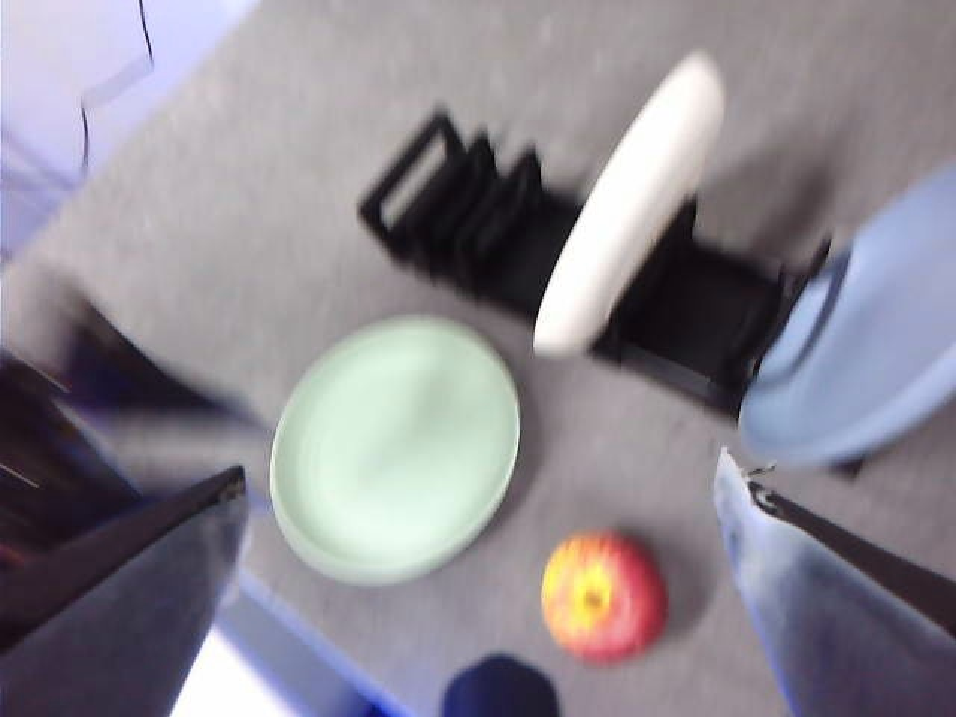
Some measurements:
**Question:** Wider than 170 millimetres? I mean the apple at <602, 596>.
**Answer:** no

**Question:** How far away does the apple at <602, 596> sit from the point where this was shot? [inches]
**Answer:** 14.7

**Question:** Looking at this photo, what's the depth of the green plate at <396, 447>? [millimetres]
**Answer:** 518

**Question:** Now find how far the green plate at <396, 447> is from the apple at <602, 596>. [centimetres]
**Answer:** 20.7

